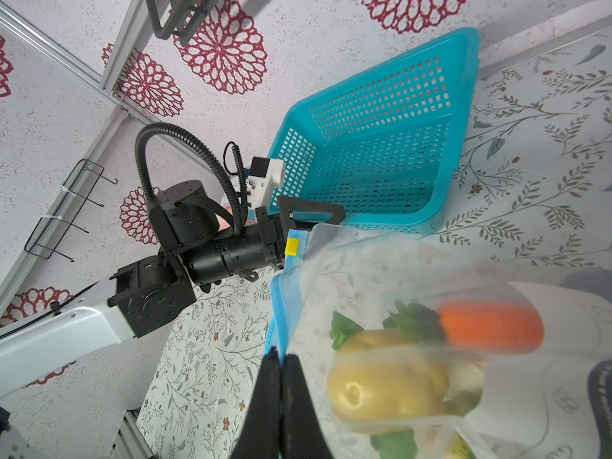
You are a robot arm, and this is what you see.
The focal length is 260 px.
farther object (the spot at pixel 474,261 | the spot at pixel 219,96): The spot at pixel 219,96
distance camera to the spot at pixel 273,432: 6 centimetres
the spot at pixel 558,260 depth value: 28 centimetres
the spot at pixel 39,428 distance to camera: 55 centimetres
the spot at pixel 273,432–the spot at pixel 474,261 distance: 32 centimetres
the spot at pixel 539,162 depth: 32 centimetres
